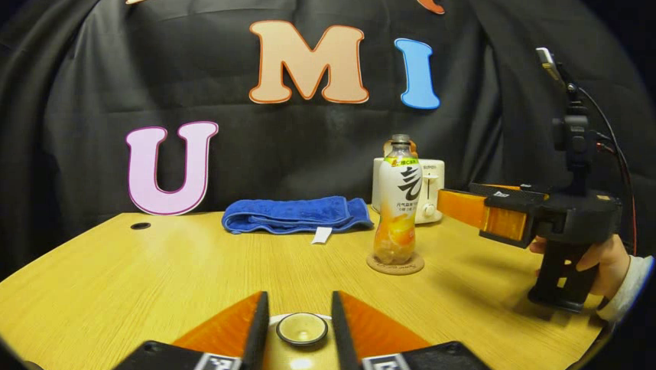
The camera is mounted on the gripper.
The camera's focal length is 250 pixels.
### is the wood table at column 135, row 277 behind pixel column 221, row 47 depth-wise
no

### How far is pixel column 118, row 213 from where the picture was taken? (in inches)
roughly 22.6 inches

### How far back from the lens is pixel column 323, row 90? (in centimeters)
roughly 68.5 centimeters

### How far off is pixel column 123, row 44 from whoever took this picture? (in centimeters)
roughly 49.5 centimeters

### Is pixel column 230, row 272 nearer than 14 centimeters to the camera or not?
no

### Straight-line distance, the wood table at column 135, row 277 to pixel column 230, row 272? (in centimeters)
roughly 14.6 centimeters

